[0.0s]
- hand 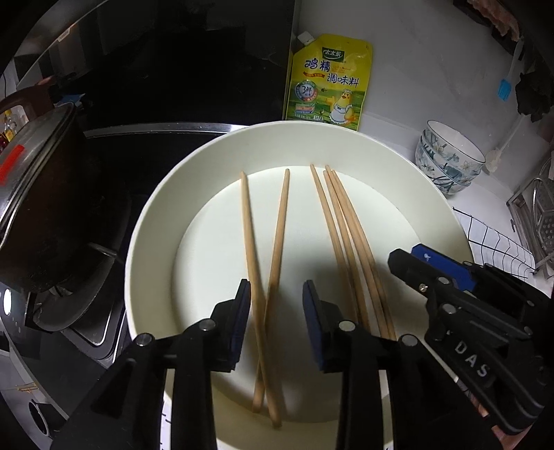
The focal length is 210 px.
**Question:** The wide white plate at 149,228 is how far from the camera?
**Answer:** Approx. 14 cm

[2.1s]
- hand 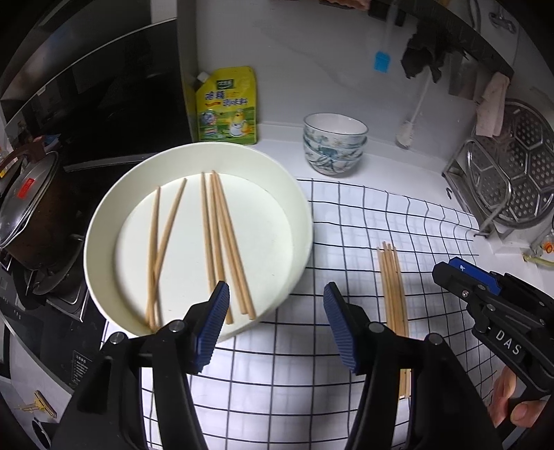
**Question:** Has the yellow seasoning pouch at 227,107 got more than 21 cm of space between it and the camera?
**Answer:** Yes

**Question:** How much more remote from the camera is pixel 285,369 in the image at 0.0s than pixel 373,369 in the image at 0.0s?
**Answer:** Approx. 9 cm

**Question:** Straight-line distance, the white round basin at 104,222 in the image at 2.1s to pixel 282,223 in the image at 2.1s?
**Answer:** Approx. 26 cm

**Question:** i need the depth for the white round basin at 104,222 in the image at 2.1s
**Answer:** Approx. 23 cm

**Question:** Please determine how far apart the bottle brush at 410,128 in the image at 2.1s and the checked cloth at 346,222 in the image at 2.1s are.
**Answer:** Approx. 31 cm

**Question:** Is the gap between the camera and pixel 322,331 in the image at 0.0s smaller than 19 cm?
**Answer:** Yes

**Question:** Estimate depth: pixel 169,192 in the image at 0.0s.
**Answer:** Approx. 16 cm

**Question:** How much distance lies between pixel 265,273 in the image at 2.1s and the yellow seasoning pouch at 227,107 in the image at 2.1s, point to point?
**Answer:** Approx. 35 cm

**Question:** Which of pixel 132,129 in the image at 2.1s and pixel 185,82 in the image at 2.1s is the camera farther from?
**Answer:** Pixel 132,129 in the image at 2.1s

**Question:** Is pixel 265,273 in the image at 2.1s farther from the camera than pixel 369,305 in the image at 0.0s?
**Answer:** Yes

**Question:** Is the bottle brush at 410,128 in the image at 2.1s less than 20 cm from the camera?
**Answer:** No

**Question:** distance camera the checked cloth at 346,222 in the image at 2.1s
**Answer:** Approx. 34 cm

